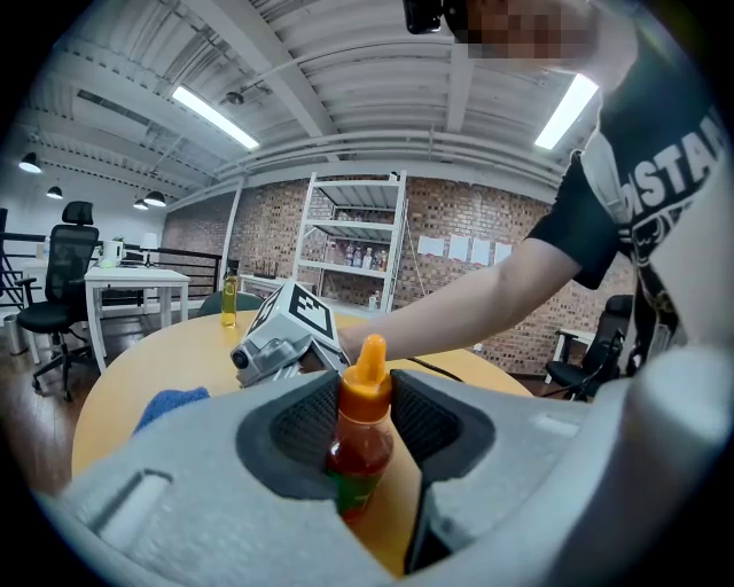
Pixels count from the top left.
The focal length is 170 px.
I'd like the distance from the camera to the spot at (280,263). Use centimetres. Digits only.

249.2

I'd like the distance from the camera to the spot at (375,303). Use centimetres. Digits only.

182.6

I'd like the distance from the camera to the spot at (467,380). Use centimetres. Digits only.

37.8

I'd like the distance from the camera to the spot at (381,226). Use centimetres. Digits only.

148.6

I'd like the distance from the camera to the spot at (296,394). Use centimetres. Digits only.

7.3

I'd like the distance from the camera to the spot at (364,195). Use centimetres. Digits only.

180.4

